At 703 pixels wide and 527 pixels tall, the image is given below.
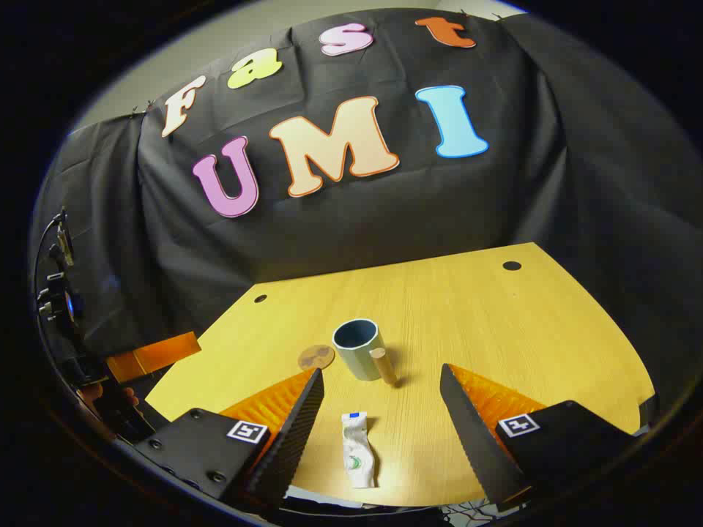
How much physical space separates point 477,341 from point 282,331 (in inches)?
17.79

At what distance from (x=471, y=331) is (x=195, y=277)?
1.031 meters

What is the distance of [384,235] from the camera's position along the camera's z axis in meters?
0.736

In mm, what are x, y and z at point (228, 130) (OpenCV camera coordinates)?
(-433, -505, 587)

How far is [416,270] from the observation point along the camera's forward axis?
656 mm

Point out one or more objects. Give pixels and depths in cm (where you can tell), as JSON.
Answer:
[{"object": "coaster", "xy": [316, 357], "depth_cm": 43.8}, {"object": "toothpaste", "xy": [357, 459]}, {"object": "cup", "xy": [358, 348], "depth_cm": 31.0}, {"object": "desk", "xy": [532, 329], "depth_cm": 31.1}]

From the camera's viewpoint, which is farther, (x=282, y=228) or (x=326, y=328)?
(x=282, y=228)

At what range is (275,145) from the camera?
623mm

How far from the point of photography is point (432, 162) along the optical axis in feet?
1.966

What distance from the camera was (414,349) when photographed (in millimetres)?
383

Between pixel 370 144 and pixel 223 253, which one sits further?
pixel 223 253

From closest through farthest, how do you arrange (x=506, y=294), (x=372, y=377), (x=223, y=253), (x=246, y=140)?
(x=372, y=377) → (x=506, y=294) → (x=246, y=140) → (x=223, y=253)

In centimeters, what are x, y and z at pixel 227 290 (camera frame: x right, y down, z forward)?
(-52.6, 12.5, 88.7)

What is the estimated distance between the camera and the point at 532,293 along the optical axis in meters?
0.394

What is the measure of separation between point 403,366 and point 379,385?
55 mm

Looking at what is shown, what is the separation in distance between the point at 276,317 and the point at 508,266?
2.161ft

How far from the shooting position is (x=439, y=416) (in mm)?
239

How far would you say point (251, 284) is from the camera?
892 millimetres
